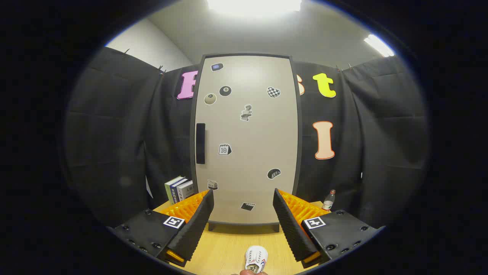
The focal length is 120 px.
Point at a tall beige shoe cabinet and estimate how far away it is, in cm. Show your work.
Position in the image: (246, 139)
Opposite edges: (193, 140), (300, 143)
Size in the image = √((300 - 193)² + (143 - 140)²) = 107 px
True size ≈ 34.6 cm
Depth = focal length × true size / size in the image = 120 × 34.6 / 107 = 38.8 cm
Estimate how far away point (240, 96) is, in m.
0.383
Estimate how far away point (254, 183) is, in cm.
40.3
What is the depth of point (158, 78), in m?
0.872
